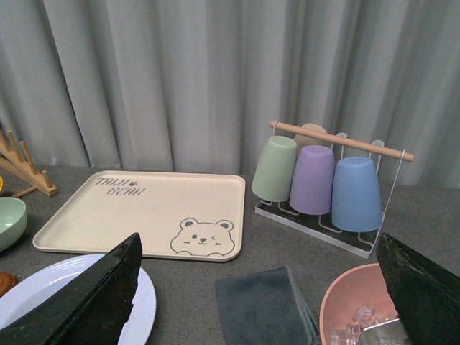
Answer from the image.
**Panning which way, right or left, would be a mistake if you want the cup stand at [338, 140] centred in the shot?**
left

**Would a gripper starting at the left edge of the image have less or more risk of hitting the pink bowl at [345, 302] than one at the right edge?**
less

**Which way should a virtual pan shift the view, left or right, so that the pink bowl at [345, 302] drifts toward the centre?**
right

